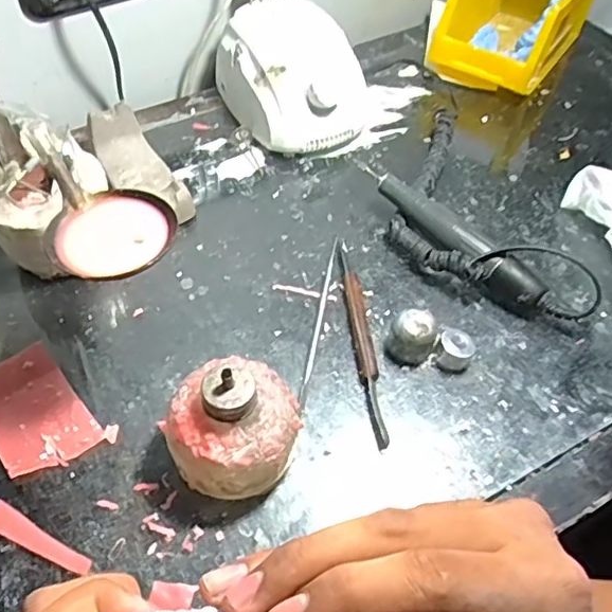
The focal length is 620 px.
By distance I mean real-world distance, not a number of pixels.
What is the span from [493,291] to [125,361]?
0.869 feet

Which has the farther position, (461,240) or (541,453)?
(461,240)

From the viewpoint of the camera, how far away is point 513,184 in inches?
21.03

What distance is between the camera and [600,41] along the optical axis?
68.3cm

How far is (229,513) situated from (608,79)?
57.2 centimetres

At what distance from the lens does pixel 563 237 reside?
0.502 metres

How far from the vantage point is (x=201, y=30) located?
589 millimetres

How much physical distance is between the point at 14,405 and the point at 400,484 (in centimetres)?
24.6

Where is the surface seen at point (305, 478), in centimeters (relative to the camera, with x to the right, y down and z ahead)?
(0.0, 10.3, 36.9)

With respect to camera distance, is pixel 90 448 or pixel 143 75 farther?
pixel 143 75

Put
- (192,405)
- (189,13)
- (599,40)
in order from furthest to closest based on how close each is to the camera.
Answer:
(599,40)
(189,13)
(192,405)

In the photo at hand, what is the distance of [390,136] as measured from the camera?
571 mm

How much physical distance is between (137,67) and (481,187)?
0.339 m

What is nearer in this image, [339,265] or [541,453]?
[541,453]

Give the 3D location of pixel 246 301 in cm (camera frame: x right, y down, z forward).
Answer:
(-4.4, -0.3, 44.7)

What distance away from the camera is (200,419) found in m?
0.327

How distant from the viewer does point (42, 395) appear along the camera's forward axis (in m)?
0.387

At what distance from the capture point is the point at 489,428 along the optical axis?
0.395m

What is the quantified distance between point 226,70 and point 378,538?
48.1 centimetres

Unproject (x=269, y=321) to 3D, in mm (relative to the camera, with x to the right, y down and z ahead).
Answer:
(-26, 11, 436)

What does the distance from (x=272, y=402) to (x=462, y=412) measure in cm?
13.4

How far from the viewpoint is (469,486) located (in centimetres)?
37.4

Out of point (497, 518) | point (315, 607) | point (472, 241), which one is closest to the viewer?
point (315, 607)
